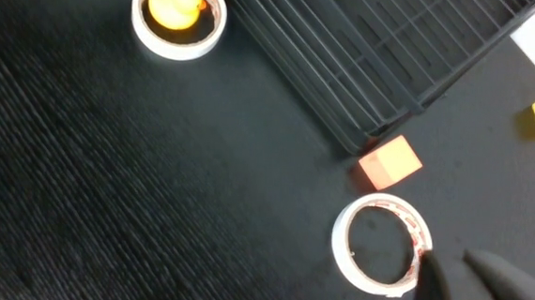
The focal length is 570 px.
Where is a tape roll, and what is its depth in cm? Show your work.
Position in the image: (388, 202)
Edge pixels: (359, 289), (399, 199)
Size in the image = √((399 - 359)² + (289 - 199)²) = 98 px
True size ≈ 9.6 cm
Distance = focal length · true size / size in the image = 570 · 9.6 / 98 = 55.8 cm
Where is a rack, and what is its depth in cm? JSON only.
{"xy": [373, 13], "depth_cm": 61.8}
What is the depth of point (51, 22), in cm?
54.4
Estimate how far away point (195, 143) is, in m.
0.544
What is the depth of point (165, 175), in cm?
52.8
